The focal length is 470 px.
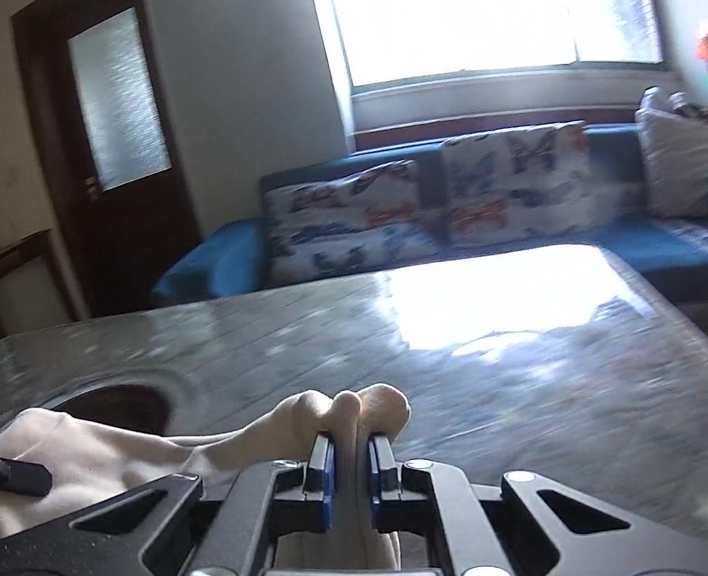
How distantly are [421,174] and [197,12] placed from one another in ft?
4.155

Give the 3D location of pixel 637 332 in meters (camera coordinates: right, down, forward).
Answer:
(0.262, 0.036, 0.372)

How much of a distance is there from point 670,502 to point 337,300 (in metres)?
0.450

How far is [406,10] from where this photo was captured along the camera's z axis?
233.5 cm

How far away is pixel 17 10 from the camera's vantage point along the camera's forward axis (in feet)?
5.608

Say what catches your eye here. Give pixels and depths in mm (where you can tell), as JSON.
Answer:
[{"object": "cloth", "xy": [99, 448]}, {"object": "blue corner sofa", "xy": [663, 241], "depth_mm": 1387}, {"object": "dark door", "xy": [118, 147], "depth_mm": 2328}]

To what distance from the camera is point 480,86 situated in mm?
2363

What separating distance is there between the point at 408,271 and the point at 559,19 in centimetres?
256.2

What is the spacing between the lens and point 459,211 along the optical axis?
178.4 cm

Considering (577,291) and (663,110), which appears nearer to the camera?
(577,291)

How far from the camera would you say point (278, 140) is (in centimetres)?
198.5

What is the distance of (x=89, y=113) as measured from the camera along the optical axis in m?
2.237

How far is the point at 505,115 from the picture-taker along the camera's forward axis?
7.269 ft

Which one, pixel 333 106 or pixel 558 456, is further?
pixel 333 106

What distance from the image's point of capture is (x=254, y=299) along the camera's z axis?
652 millimetres

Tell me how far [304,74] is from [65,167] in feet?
4.780

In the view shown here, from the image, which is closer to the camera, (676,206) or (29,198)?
(676,206)

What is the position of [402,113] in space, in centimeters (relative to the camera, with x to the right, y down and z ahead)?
(26.9, -97.2, 244.8)
